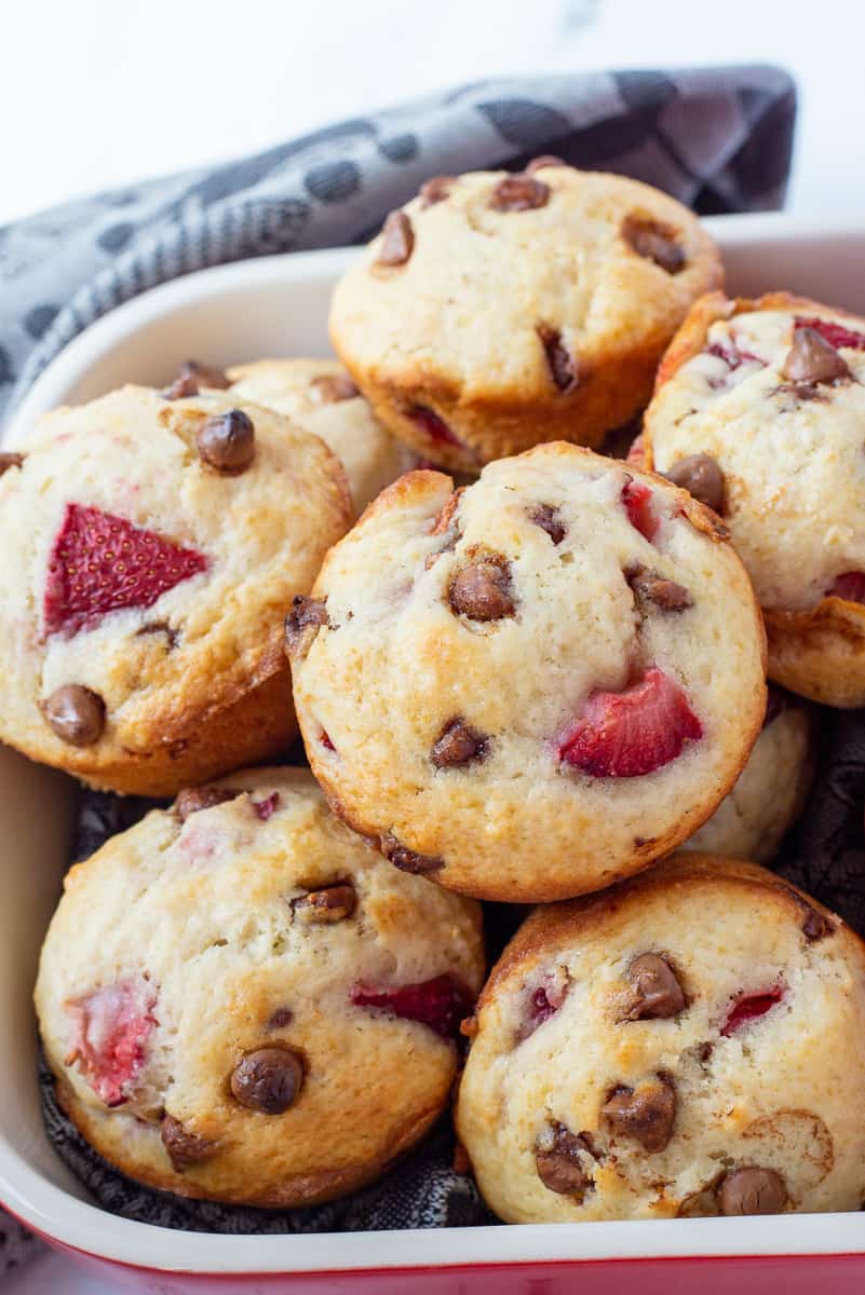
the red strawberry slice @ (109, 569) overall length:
3 cm.
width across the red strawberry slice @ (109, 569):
2 cm.
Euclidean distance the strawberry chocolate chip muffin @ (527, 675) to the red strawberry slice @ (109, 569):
8 cm.
